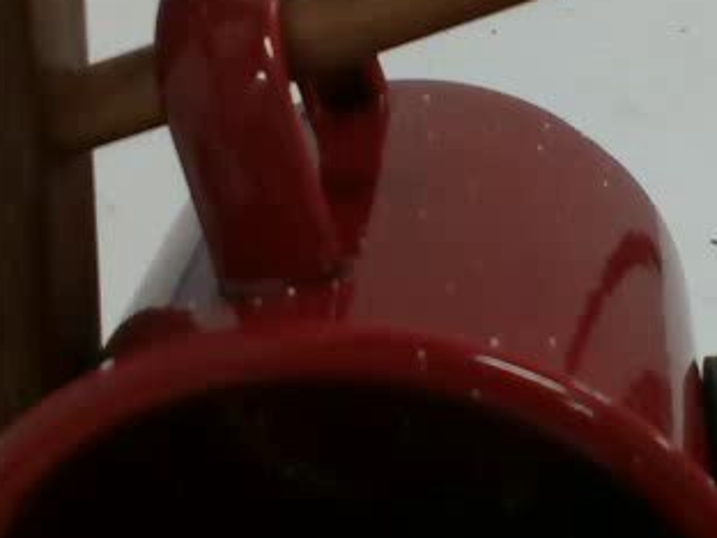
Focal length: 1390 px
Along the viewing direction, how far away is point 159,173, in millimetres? around 410 mm
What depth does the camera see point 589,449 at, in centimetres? around 12.9 cm
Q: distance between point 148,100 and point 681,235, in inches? around 11.9 in
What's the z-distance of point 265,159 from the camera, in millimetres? around 130 mm
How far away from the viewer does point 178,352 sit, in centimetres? around 12.7 cm
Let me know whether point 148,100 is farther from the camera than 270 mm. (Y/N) N
